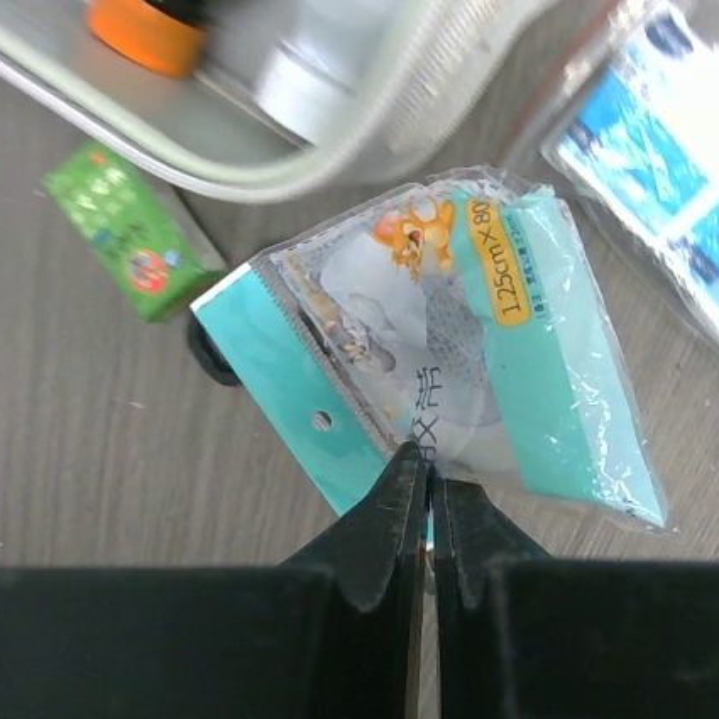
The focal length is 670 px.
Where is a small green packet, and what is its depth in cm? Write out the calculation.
Position in the image: (134, 219)
Edges: (97, 254), (174, 196)
Apparent size = √((174 − 97)² + (254 − 196)²) = 96 px
Actual size ≈ 3.4 cm
Distance = focal length × actual size / apparent size = 670 × 3.4 / 96 = 23.7 cm
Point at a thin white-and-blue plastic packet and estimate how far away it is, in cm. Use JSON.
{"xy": [433, 318], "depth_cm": 11.6}
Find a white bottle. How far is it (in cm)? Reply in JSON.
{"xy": [318, 65], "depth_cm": 16.9}
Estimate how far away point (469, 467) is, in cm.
12.2
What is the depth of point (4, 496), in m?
0.305
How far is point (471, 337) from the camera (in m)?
0.111
